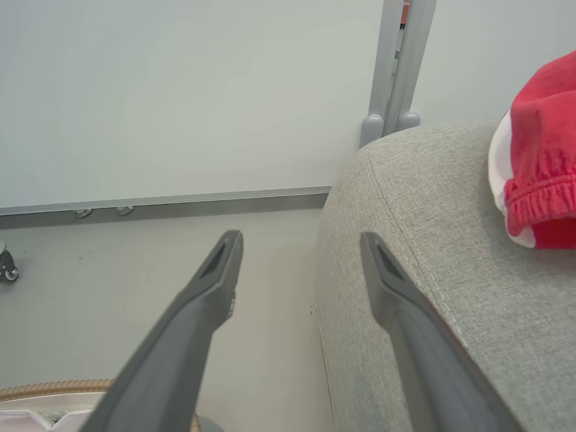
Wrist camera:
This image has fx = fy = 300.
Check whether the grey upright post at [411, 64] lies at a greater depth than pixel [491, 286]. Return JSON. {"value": true}
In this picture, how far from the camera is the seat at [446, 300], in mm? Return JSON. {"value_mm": 159}
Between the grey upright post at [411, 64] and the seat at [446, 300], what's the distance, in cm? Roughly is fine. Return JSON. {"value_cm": 47}
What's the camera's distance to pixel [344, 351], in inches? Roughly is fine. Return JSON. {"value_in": 9}
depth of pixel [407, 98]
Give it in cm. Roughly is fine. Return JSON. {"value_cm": 53}
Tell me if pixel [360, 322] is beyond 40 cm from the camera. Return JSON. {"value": false}
